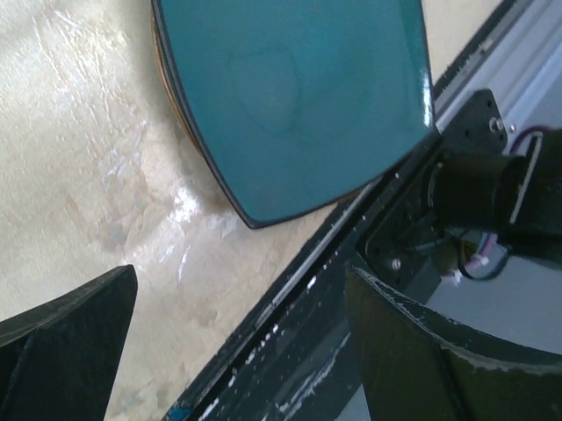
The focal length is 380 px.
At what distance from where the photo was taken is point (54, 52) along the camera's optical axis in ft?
0.569

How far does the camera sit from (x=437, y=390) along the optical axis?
7.6cm

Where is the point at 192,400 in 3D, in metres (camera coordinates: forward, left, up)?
(0.246, 0.059, -0.126)

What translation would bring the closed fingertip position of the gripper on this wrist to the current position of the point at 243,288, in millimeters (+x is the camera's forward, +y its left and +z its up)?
(108, 9, -27)

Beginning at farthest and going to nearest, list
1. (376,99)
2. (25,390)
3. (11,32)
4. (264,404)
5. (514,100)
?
(514,100), (264,404), (376,99), (11,32), (25,390)

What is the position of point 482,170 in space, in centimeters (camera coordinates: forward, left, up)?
(29.0, -14.9, 3.0)

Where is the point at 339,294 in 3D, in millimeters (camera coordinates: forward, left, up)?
(302, -45, -66)

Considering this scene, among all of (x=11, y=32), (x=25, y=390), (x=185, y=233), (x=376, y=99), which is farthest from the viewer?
(x=376, y=99)

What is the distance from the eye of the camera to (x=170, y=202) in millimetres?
217

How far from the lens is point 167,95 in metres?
0.193

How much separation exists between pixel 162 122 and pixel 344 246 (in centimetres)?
16.5

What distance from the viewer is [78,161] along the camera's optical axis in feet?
0.613

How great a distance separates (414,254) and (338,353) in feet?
0.352

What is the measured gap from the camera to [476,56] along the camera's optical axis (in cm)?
35.8

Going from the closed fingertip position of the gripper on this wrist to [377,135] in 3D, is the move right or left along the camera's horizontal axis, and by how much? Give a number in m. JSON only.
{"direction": "right", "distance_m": 0.080}

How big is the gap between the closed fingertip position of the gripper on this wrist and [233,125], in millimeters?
88

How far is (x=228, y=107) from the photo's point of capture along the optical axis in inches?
7.79

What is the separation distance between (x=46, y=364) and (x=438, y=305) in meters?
0.359

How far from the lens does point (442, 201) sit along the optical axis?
0.311m

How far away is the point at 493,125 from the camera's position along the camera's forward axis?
0.367 metres

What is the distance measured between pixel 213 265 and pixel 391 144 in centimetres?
14.4

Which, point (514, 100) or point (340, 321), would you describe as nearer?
point (340, 321)

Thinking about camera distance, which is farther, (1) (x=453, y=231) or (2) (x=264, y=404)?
(1) (x=453, y=231)

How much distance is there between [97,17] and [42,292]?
0.142 metres

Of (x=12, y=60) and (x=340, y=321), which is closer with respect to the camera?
(x=12, y=60)

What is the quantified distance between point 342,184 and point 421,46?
0.116 meters

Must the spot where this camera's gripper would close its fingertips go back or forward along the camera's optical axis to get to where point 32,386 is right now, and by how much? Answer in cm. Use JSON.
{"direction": "back", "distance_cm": 7.1}
